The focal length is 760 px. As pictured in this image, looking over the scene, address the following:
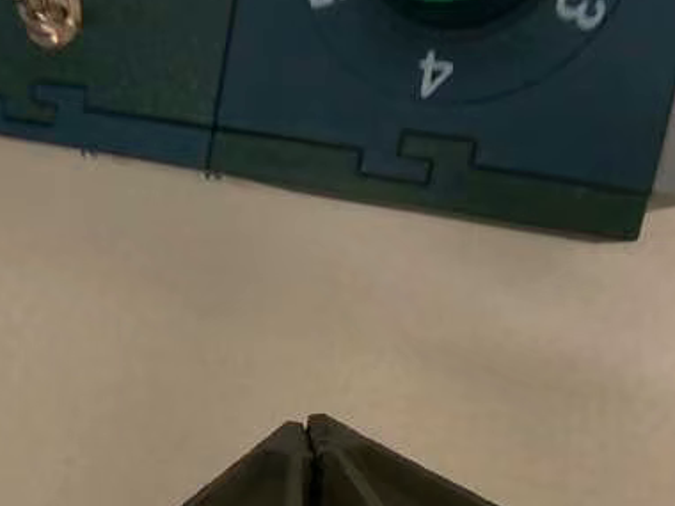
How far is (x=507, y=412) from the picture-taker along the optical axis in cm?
25.5

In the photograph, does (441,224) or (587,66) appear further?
(441,224)

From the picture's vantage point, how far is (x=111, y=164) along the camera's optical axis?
0.285 metres

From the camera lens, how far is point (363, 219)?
0.264 meters

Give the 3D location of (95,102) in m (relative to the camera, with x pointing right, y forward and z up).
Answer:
(-0.062, 0.192, 0.039)

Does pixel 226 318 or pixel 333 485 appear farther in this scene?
pixel 226 318

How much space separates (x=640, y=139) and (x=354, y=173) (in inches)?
2.37

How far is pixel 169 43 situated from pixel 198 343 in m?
0.126

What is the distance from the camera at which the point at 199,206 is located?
0.277 m

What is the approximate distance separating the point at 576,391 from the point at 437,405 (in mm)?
45

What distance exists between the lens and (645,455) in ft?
0.807

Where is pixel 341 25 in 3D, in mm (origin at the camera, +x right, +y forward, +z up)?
(0, 178, 52)

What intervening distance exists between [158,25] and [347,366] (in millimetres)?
133

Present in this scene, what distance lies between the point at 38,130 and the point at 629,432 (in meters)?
0.201

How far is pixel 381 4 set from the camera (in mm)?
175

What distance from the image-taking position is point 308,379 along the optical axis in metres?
0.270

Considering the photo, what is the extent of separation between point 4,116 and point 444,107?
11.6 centimetres

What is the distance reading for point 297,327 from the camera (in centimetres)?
27.0

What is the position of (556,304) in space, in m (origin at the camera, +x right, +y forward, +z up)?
(0.070, 0.251, -0.017)

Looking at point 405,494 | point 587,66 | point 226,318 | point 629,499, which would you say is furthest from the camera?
point 226,318

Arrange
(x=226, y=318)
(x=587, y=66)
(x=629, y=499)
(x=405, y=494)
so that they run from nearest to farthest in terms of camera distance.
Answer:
1. (x=405, y=494)
2. (x=587, y=66)
3. (x=629, y=499)
4. (x=226, y=318)

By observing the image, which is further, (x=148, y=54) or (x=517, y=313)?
(x=517, y=313)

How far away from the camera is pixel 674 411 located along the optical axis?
244mm
